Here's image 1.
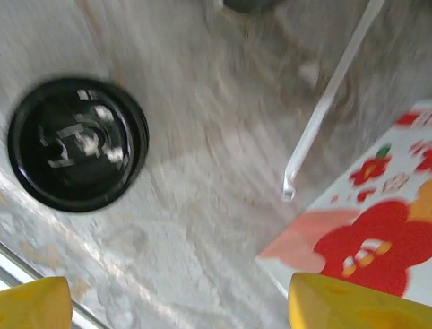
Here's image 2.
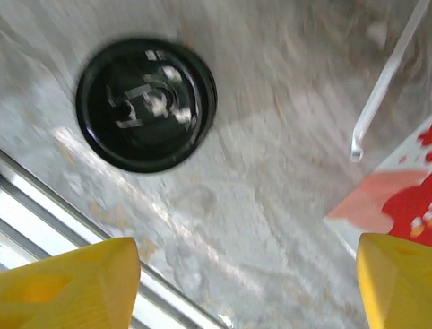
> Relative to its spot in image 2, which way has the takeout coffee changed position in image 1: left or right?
Left
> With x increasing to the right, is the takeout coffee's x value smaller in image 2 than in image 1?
No
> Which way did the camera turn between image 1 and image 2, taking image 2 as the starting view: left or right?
Right
